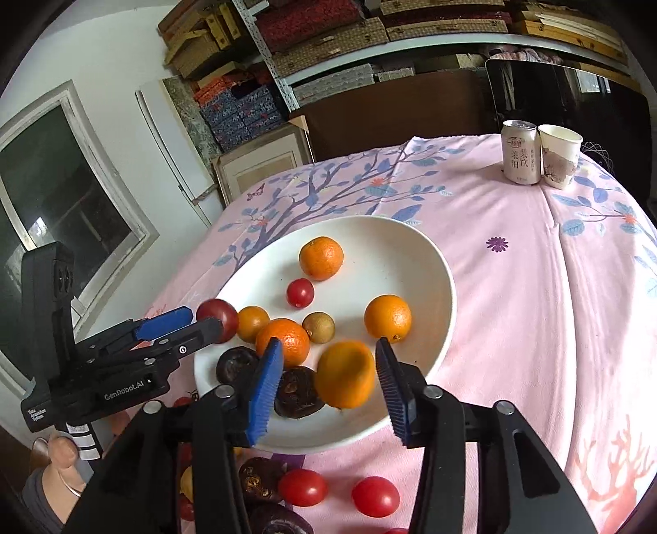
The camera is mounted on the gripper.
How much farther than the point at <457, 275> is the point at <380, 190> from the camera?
174 mm
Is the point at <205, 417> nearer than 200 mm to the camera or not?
Yep
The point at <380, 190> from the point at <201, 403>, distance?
401 mm
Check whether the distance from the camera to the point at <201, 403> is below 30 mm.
Nope
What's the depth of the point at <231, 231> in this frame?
496 mm
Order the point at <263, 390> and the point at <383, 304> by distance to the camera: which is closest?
The point at <263, 390>
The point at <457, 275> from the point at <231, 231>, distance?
438 mm
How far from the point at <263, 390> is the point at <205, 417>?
25 mm
